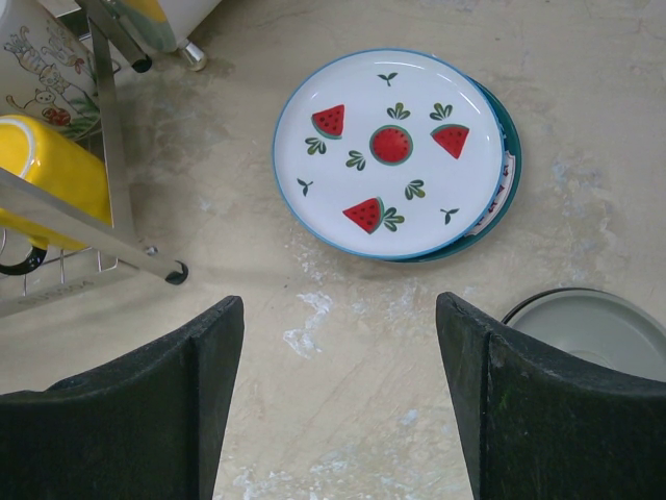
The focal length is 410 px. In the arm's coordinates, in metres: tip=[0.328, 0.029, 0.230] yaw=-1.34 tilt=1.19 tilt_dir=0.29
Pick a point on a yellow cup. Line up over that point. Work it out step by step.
Yellow cup: at (35, 153)
Where the gripper would land: (377, 345)
Error right in the picture ≈ -0.229 m
Error up in the picture ≈ 0.126 m
Picture right, in the arm's axes = (cos(yaw), sin(yaw)) = (cos(-1.34), sin(-1.34)) = (0.229, -0.973)
Picture up, in the arm's axes = (-sin(yaw), cos(yaw)) = (0.973, 0.229)
Move = error right * picture right + error up * picture up = -0.229 * (0.229, -0.973) + 0.126 * (0.973, 0.229) = (0.070, 0.252) m
Target = tip + move = (0.328, 0.029) + (0.070, 0.252) = (0.398, 0.281) m
Distance to move = sqrt(0.070^2 + 0.252^2) = 0.262 m
Lined up to begin with (within 0.02 m)? 0.262 >= 0.02, so no
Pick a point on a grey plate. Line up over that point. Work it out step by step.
Grey plate: at (597, 327)
Where the gripper would land: (377, 345)
Error right in the picture ≈ 0.175 m
Error up in the picture ≈ 0.008 m
Picture right, in the arm's axes = (cos(yaw), sin(yaw)) = (cos(-1.34), sin(-1.34)) = (0.229, -0.973)
Picture up, in the arm's axes = (-sin(yaw), cos(yaw)) = (0.973, 0.229)
Move = error right * picture right + error up * picture up = 0.175 * (0.229, -0.973) + 0.008 * (0.973, 0.229) = (0.048, -0.168) m
Target = tip + move = (0.328, 0.029) + (0.048, -0.168) = (0.376, -0.139) m
Distance to move = sqrt(0.048^2 + (-0.168)^2) = 0.175 m
Lined up to begin with (within 0.02 m)? 0.175 >= 0.02, so no
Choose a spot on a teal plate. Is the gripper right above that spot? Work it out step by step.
Teal plate: at (512, 143)
Where the gripper would land: (377, 345)
Error right in the picture ≈ 0.127 m
Error up in the picture ≈ 0.170 m
Picture right, in the arm's axes = (cos(yaw), sin(yaw)) = (cos(-1.34), sin(-1.34)) = (0.229, -0.973)
Picture up, in the arm's axes = (-sin(yaw), cos(yaw)) = (0.973, 0.229)
Move = error right * picture right + error up * picture up = 0.127 * (0.229, -0.973) + 0.170 * (0.973, 0.229) = (0.194, -0.085) m
Target = tip + move = (0.328, 0.029) + (0.194, -0.085) = (0.522, -0.056) m
Distance to move = sqrt(0.194^2 + (-0.085)^2) = 0.212 m
Lined up (within 0.02 m)? 0.212 >= 0.02, so no
